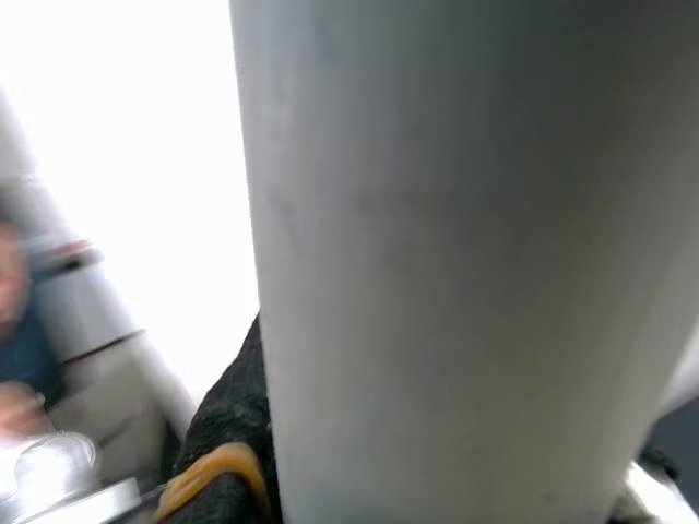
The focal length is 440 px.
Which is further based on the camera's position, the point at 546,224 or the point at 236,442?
the point at 236,442

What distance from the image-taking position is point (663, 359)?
0.175 ft

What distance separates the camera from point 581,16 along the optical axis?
0.121 feet

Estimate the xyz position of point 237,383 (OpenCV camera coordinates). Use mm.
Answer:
(-18, 20, 69)

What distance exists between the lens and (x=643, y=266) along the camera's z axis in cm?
4.6

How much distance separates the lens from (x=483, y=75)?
38 mm

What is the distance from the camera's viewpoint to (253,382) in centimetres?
6.9

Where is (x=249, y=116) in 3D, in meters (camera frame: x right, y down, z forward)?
(-0.012, -0.017, 0.053)

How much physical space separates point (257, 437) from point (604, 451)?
0.048 m

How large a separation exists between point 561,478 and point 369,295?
37 mm

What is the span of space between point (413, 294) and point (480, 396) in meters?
0.016

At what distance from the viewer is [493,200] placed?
0.137ft

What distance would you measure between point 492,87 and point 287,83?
0.021 m

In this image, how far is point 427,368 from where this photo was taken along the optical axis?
5.0cm

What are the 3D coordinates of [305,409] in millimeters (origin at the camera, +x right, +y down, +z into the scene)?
(-6, 21, 60)

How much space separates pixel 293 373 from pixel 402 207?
0.097ft

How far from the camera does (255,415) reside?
66 millimetres

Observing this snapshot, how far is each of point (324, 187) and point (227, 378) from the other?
42 millimetres

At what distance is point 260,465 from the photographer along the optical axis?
6.4cm

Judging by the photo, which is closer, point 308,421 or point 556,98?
point 556,98
